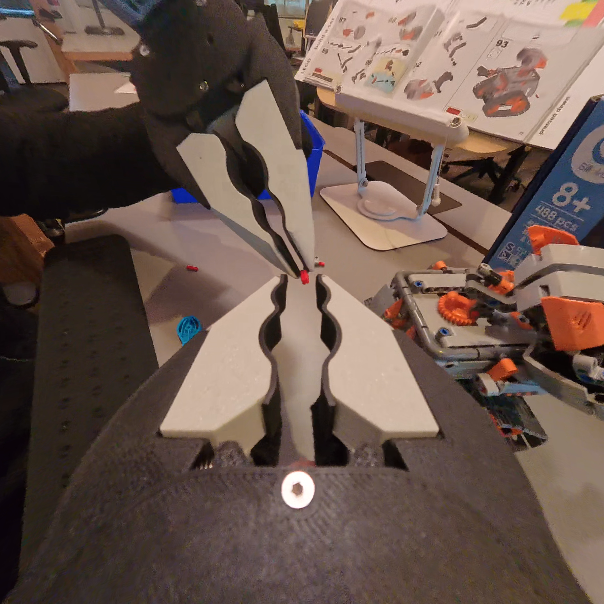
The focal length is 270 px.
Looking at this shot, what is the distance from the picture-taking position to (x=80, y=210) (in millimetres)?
331

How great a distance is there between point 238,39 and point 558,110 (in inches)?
13.63

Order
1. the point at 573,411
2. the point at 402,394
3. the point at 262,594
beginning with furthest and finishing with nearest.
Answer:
the point at 573,411 > the point at 402,394 > the point at 262,594

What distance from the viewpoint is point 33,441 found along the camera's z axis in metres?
0.212

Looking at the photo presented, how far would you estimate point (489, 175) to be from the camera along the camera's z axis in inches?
91.14

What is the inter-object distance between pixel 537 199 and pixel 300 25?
21.745 ft

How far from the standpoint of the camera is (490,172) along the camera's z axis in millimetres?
2300

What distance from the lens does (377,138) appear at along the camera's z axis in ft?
8.302

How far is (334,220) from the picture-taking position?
496 mm

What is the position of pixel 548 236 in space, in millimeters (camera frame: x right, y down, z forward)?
(167, -44, 184)

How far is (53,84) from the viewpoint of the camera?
366.8 cm

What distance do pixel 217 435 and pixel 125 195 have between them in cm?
35.1

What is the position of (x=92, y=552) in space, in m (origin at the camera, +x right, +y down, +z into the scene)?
(-0.032, 0.039, 0.042)

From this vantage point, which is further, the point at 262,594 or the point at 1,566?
the point at 1,566

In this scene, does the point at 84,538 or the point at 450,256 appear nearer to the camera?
the point at 84,538

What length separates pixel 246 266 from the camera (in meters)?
0.398

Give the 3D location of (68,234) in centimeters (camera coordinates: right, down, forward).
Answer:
(-36.7, -10.6, 42.5)

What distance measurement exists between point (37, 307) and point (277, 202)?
24.31 inches

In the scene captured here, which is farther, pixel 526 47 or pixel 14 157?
pixel 526 47

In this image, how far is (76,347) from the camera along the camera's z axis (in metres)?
0.270

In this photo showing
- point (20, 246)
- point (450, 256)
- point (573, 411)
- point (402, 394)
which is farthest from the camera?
point (20, 246)

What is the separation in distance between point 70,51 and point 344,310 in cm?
202.8

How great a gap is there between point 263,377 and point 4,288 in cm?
70.0
